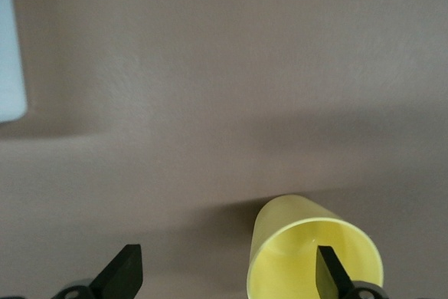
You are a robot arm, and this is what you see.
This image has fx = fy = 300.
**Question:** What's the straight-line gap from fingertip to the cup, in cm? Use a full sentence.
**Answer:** Measured from the fingertips, the cup is 4.2 cm away.

